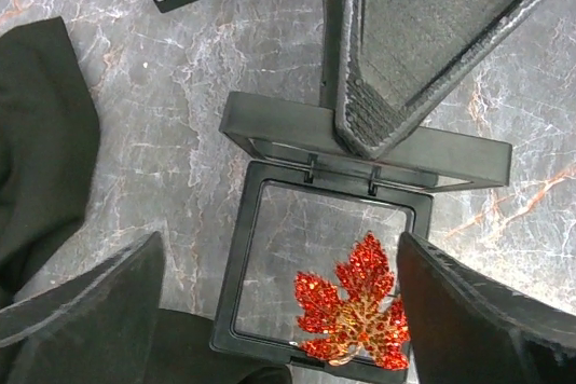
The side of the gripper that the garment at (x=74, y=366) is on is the left.
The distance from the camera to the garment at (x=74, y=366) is eight centimetres.
